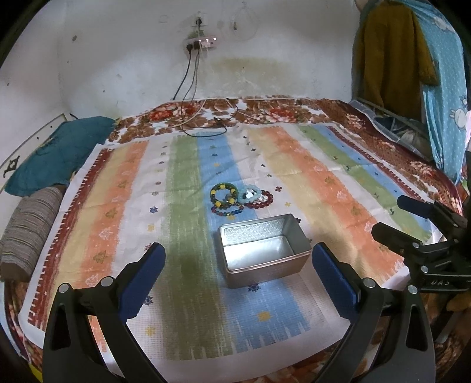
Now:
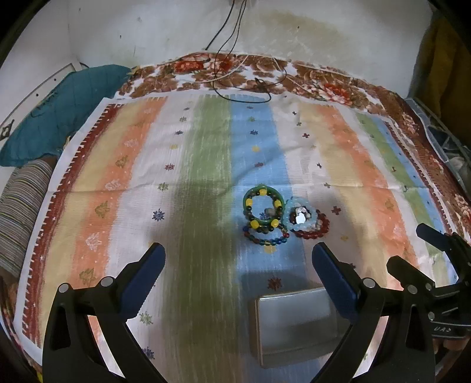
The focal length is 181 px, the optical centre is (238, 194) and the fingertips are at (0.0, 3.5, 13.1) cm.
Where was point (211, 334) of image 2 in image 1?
[195, 274]
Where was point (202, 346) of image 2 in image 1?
[189, 284]
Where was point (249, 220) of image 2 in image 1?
[214, 203]
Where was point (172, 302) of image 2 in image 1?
[166, 256]
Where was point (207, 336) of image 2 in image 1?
[193, 275]
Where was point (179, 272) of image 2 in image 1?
[170, 238]
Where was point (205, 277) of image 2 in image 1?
[188, 238]
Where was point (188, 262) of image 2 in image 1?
[176, 231]
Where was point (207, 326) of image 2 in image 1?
[192, 268]
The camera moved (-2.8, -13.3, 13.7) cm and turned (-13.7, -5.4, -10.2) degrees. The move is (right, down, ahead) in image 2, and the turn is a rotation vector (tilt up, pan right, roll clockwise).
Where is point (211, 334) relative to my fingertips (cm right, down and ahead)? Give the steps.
Same point in image 1: (195, 274)
Lens distortion: too large to triangulate
Estimated depth ≈ 18.8 cm
Right of the camera ≈ -3.7 cm
Down from the camera ≈ 18.8 cm
From the fingertips = (right, down, depth) - fingertips = (-3.7, 18.8, 18.8) - (0.0, 3.5, 13.1) = (-3.7, 15.3, 5.7) cm
Would the fingertips close on that exact spot? no
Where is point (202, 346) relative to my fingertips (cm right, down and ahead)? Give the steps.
Same point in image 1: (189, 284)
Lens distortion: too large to triangulate
Estimated depth ≈ 17.5 cm
Right of the camera ≈ -4.9 cm
Down from the camera ≈ 20.3 cm
From the fingertips = (right, down, depth) - fingertips = (-4.9, 20.3, 17.5) - (0.0, 3.5, 13.1) = (-4.9, 16.8, 4.4) cm
Would the fingertips close on that exact spot? no
